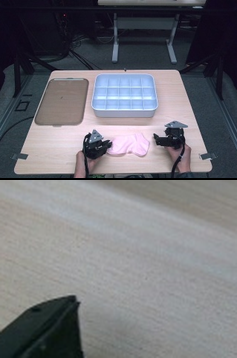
What's the range from the camera to pixel (x=195, y=302)? Report lengths in m. Format: JSON
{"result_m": 0.109}

What's the range from the camera to pixel (x=33, y=253)? Report lengths in m. Format: JSON
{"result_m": 0.130}

What's the range from the camera to pixel (x=144, y=250)? Report lengths in m. Format: JSON
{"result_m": 0.123}

What's the range from the camera to pixel (x=73, y=355)? Report lengths in m. Format: JSON
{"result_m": 0.087}

What's the range from the camera to pixel (x=144, y=182)? Report lengths in m. Format: JSON
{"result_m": 0.138}

What's the range from the camera to pixel (x=210, y=306)? Report lengths in m. Format: JSON
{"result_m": 0.107}

